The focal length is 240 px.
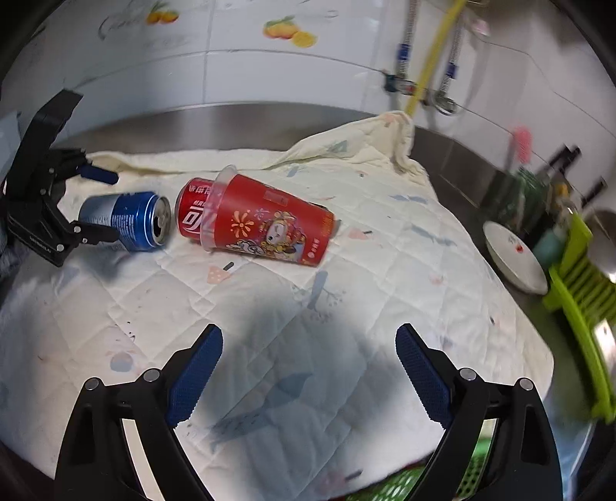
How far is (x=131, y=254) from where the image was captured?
0.219 m

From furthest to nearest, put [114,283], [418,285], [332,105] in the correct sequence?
[332,105] > [418,285] > [114,283]

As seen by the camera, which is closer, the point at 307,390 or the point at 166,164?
the point at 307,390

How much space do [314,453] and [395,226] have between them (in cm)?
29.8

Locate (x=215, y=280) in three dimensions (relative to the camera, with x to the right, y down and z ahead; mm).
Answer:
(-88, 18, 217)

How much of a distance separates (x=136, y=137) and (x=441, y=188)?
697 mm

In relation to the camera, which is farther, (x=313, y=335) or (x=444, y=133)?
(x=444, y=133)

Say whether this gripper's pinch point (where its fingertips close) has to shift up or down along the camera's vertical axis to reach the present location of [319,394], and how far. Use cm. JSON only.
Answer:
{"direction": "down", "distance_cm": 6.3}

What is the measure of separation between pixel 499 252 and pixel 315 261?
15.16 inches

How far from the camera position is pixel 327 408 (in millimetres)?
152

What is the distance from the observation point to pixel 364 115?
0.430 m

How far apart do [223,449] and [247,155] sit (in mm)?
422

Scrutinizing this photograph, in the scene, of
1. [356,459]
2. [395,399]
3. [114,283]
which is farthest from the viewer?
[114,283]

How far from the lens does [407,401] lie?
159 millimetres

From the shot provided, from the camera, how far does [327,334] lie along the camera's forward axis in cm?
19.6

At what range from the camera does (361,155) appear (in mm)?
459

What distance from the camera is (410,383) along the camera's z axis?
0.170m

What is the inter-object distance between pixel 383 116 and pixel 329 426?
512mm

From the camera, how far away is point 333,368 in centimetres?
17.6

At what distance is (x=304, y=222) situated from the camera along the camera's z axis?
20.8cm

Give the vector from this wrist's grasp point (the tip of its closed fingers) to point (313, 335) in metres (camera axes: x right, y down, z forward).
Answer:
(0.004, 0.025, 0.065)

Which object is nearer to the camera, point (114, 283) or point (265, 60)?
point (114, 283)

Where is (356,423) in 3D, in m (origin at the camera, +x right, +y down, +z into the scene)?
(0.037, 0.120, 0.145)

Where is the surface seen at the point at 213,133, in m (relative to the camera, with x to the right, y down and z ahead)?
(-0.175, -0.242, 0.373)

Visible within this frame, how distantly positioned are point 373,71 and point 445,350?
1.689 feet

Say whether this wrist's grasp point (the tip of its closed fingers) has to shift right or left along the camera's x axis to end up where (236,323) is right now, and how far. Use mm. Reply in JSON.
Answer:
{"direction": "left", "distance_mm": 61}

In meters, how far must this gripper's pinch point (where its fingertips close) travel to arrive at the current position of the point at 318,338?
0.070
